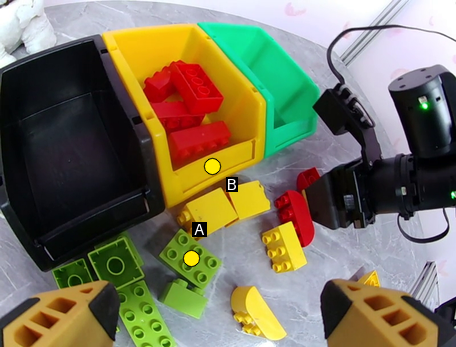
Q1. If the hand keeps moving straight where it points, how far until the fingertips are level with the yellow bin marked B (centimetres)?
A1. 13.8cm.

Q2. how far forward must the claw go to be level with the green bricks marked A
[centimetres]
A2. 8.3cm.

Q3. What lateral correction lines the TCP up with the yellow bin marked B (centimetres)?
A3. Left by 0.9cm.

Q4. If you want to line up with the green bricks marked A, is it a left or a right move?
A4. Left.

